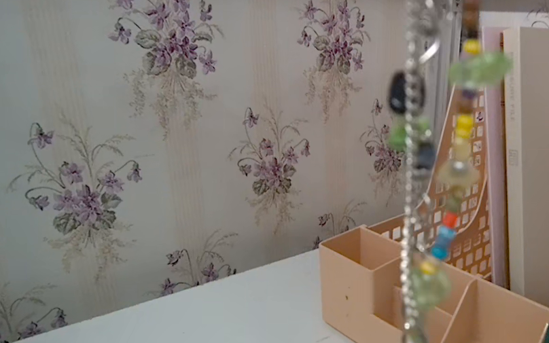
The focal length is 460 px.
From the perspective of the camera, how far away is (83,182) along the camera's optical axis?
0.61 metres

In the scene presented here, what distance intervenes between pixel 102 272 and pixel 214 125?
0.718 feet

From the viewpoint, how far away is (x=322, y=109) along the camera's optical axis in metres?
0.72

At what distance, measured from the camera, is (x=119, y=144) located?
61.5cm

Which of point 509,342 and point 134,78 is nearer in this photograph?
point 509,342

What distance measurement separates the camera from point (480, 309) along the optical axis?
1.294 feet

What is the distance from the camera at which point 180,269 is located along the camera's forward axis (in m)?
0.68

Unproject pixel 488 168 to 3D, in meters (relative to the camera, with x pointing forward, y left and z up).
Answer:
(0.374, -0.188, 0.003)

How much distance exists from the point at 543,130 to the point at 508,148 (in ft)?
0.12

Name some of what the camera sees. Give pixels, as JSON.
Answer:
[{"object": "jewelry chain", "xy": [410, 260]}]

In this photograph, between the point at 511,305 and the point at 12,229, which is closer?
the point at 511,305

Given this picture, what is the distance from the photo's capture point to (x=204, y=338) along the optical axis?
0.52m

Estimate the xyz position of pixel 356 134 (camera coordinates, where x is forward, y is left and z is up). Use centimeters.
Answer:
(75.5, -13.9, 5.7)

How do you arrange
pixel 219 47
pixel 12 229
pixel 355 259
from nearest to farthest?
pixel 355 259 → pixel 12 229 → pixel 219 47

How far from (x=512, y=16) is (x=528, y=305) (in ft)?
1.64

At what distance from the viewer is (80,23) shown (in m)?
0.57

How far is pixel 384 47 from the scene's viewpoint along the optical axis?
740 millimetres

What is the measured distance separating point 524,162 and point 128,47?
45.6cm
